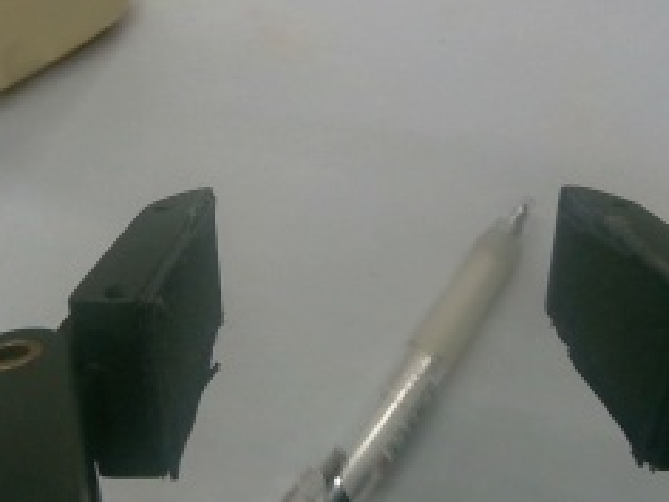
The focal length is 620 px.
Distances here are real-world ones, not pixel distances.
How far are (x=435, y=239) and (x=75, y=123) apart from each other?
0.405ft

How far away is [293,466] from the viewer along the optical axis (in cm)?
14.2

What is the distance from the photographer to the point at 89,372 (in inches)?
2.83

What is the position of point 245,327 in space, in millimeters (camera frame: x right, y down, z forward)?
(-23, 20, 161)

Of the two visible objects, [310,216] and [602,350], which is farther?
[310,216]

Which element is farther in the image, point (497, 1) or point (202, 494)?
point (497, 1)

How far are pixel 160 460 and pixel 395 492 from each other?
7.7 cm

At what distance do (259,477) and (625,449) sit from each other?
0.275 feet

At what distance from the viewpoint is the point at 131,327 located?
0.07m

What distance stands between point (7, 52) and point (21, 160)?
1.43 inches

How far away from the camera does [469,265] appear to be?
16.7cm

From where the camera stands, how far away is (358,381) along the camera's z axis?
152mm

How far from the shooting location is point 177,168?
19.0cm

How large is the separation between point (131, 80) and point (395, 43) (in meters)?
0.09

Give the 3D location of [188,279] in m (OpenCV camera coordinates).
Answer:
(-0.020, 0.004, 0.085)

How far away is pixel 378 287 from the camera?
0.17 metres

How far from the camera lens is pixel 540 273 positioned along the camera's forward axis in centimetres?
16.5

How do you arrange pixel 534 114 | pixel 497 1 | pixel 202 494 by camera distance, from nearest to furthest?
pixel 202 494 → pixel 534 114 → pixel 497 1

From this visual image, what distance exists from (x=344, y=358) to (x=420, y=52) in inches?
4.46

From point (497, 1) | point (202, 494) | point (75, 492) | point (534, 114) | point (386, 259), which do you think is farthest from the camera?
point (497, 1)

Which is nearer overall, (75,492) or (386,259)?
(75,492)

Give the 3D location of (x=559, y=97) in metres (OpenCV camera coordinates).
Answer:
(0.073, -0.049, 0.196)

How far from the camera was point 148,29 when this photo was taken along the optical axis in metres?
0.22
